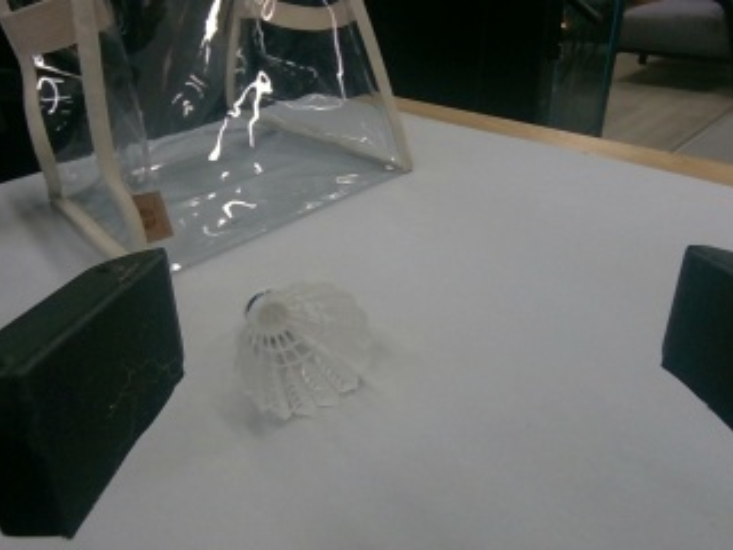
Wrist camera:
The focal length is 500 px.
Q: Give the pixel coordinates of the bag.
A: [211, 127]
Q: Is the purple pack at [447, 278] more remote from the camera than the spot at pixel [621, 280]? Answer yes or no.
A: no purple pack in this image
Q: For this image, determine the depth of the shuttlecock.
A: approximately 26.9 centimetres
